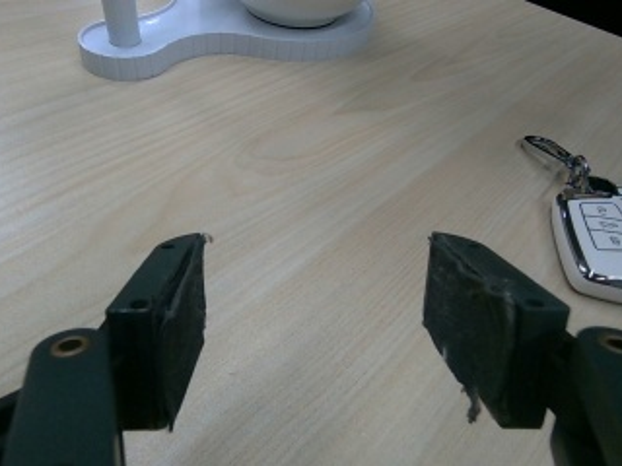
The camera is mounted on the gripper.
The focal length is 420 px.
The estimated depth of the spot at [193, 129] from the camera is 23.8cm.
The estimated depth of the spot at [308, 144] from the camera is 24.6cm.
The estimated depth of the spot at [584, 183] from the camera is 24.4cm.
